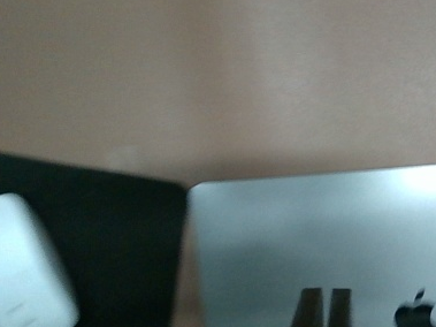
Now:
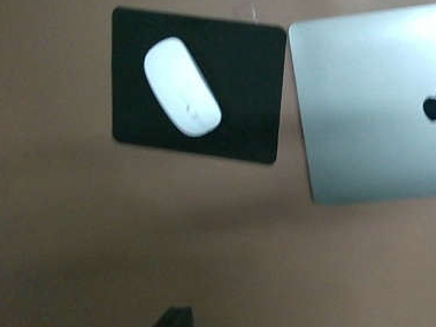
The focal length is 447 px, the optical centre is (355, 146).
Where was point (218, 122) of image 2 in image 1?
[69, 326]
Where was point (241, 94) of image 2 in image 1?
[112, 283]
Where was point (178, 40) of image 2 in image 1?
[19, 199]
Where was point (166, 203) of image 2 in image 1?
out of view
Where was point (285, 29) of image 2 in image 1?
[187, 187]
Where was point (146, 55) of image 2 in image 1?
out of view
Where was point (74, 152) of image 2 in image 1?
out of view
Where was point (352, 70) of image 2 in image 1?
[286, 257]
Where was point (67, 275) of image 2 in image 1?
out of view
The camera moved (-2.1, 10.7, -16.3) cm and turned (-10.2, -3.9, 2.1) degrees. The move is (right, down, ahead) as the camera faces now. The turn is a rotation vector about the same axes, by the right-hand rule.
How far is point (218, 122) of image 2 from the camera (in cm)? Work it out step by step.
Match in image 1: (69, 326)
Lens distortion: small
Corrected for the turn = (69, 326) rotated by (10.2, 3.9, -2.1) degrees = (128, 243)
Shift in y = 243 − 122 = 121 px
Pixels from centre = 243 − 146 = 97 px
Depth = (focal length × move down − pixels from centre × move ahead) ÷ shift = (447 × 10.7 − 97 × (-16.3)) ÷ 121 = (4782.9 − (-1581.1)) ÷ 121 = 6364 ÷ 121 = 52.6 cm
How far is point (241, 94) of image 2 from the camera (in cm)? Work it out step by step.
Match in image 1: (112, 283)
Lens distortion: small
Corrected for the turn = (112, 283) rotated by (10.2, 3.9, -2.1) degrees = (162, 204)
Shift in y = 204 − 94 = 110 px
Pixels from centre = 204 − 146 = 58 px
Depth = (focal length × move down − pixels from centre × move ahead) ÷ shift = (447 × 10.7 − 58 × (-16.3)) ÷ 110 = (4782.9 − (-945.4)) ÷ 110 = 5728.3 ÷ 110 = 52.1 cm
